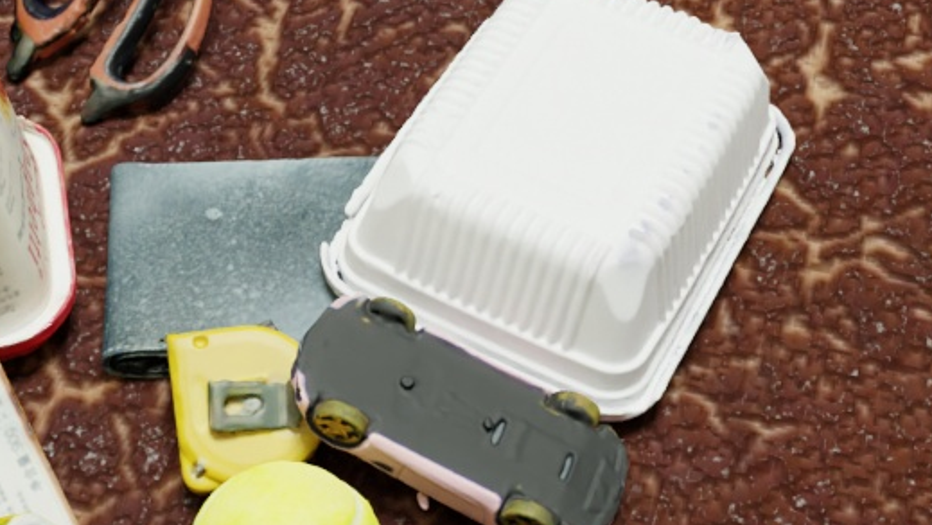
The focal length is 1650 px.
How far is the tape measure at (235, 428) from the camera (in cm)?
57.9
